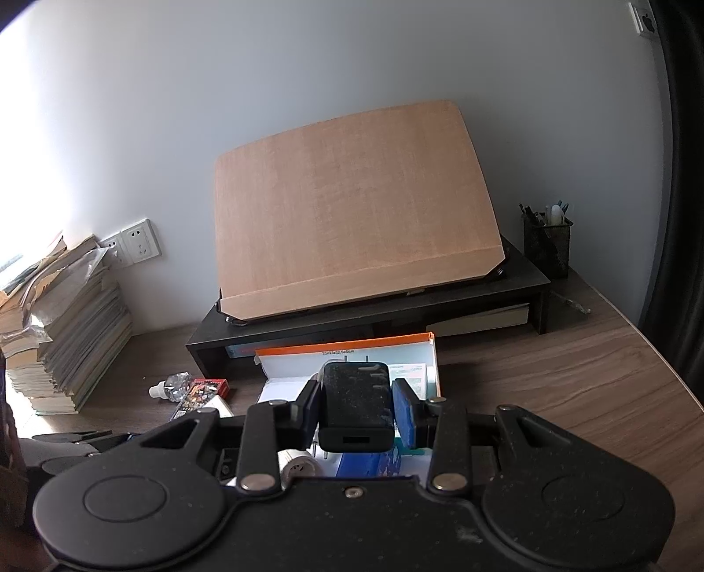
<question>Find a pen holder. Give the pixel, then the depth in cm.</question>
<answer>(548, 242), 45.6 centimetres</answer>
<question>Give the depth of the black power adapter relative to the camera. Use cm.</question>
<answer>12.7</answer>
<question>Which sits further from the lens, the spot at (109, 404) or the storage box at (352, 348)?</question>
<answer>spot at (109, 404)</answer>
